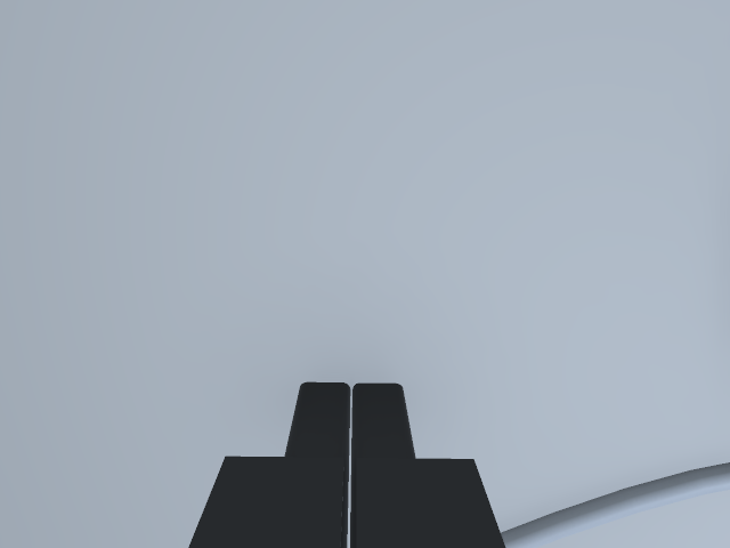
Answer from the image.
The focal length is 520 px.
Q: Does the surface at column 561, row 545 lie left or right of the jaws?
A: right
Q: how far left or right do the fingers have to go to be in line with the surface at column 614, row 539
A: right: 8.1 centimeters
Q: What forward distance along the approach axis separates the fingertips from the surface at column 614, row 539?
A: 0.6 centimeters
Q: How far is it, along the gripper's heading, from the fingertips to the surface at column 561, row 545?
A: 0.6 centimeters
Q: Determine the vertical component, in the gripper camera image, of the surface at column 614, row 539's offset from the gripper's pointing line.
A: down: 4.9 centimeters
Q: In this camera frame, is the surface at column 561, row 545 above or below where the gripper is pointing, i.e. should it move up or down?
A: down
